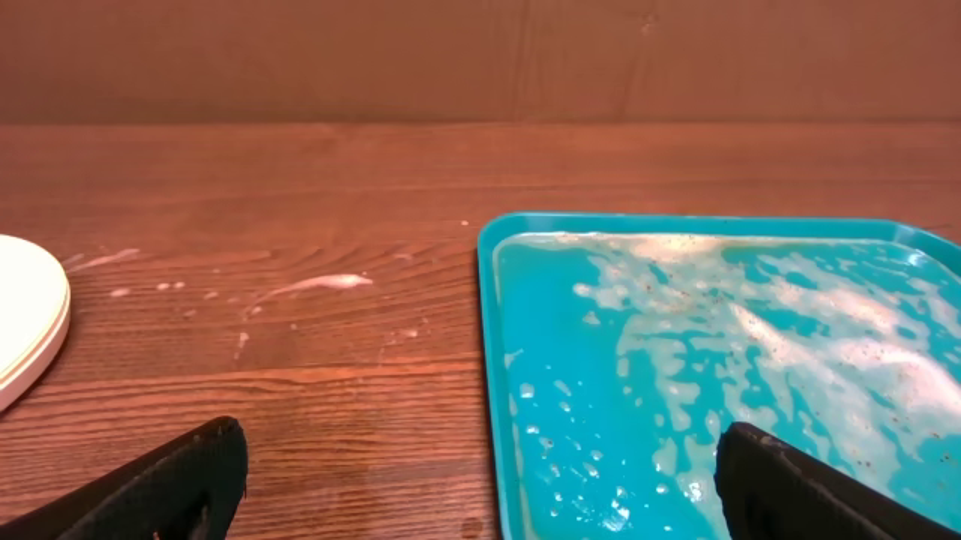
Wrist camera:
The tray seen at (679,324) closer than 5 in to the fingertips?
No
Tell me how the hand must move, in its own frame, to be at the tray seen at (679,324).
5.4 in to the right, 4.3 in down, 8.5 in forward
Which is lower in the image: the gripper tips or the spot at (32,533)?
The spot at (32,533)
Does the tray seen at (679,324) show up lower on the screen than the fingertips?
No
